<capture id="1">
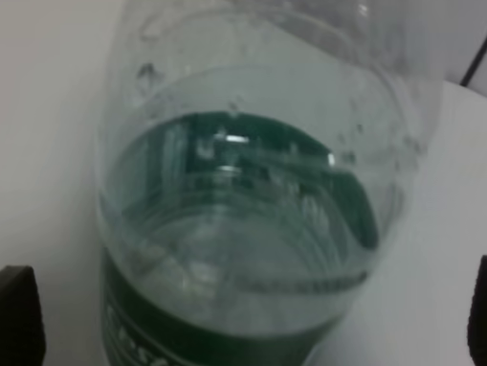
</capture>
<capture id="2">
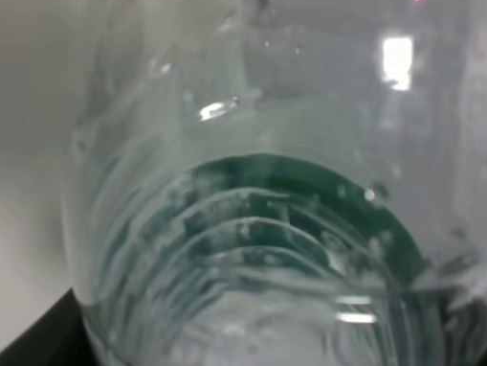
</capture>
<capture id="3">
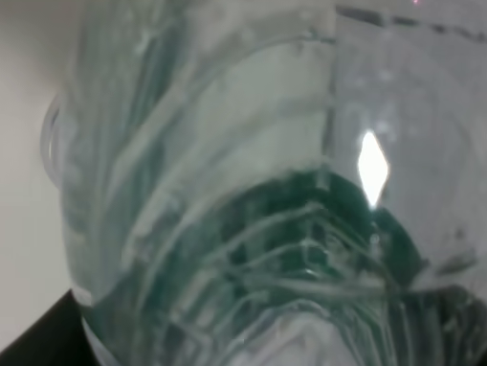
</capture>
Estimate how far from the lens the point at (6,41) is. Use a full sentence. Along the camera's viewing axis, the point at (6,41) is 179 mm out.
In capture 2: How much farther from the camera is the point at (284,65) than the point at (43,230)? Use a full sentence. The distance from the camera to the point at (284,65) exceeds that to the point at (43,230) by 39 mm.
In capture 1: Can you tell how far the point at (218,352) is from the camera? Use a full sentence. The depth of the point at (218,352) is 108 mm.
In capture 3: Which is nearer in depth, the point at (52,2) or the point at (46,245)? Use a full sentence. Between the point at (52,2) and the point at (46,245), the one more in the foreground is the point at (52,2).
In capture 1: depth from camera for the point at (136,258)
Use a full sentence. The range from the camera to the point at (136,258) is 110 mm.
